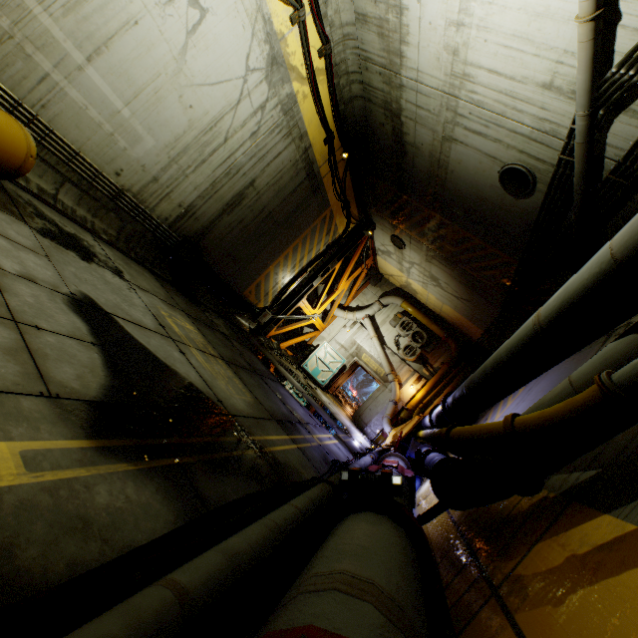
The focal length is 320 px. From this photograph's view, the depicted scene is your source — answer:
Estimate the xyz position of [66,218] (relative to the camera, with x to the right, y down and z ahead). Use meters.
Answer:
(-4.23, -1.68, 5.34)

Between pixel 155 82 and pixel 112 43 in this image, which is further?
pixel 155 82

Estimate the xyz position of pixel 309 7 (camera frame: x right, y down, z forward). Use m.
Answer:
(-0.20, -6.43, 6.59)

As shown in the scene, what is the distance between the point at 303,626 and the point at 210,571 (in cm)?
56

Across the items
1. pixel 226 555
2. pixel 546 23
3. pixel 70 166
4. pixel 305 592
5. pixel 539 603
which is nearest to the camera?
pixel 305 592

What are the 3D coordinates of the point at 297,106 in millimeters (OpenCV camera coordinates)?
(-531, -5270, 7898)

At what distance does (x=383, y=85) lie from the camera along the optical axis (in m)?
7.88

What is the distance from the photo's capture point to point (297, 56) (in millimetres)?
7102

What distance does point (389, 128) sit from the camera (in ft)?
29.1

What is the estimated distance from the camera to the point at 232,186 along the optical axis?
807 centimetres

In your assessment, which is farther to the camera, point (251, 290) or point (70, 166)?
point (251, 290)

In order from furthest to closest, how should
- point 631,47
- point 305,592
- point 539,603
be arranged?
1. point 631,47
2. point 539,603
3. point 305,592

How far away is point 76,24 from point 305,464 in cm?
717

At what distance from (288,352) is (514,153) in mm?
12935

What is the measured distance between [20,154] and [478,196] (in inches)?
358

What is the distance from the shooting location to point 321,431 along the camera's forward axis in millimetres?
7785

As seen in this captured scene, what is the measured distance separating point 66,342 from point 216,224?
21.5 feet

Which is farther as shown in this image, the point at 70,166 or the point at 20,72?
the point at 70,166

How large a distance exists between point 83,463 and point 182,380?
1.99 m

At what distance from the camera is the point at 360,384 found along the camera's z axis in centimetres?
4138

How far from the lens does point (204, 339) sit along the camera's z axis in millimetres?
6086

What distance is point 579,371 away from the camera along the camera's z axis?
254cm

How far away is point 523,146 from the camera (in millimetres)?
6410
